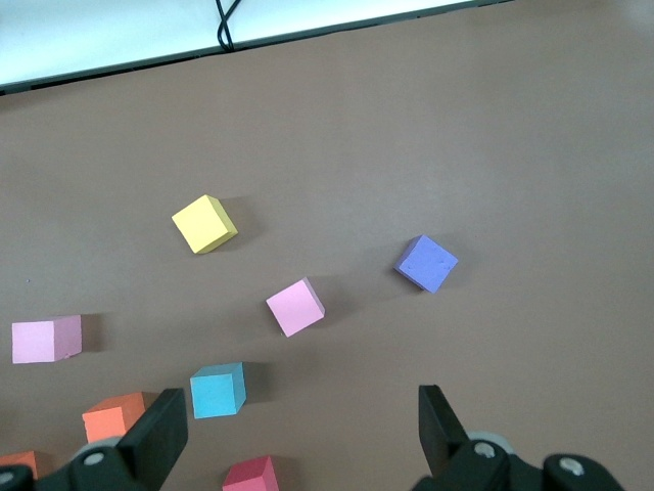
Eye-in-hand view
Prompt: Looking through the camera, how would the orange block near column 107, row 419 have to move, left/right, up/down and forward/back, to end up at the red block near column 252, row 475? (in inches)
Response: right: 8.1in, down: 3.2in and forward: 0.1in

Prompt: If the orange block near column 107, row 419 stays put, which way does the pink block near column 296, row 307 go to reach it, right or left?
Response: left

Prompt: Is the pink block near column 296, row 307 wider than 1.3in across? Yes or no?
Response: yes

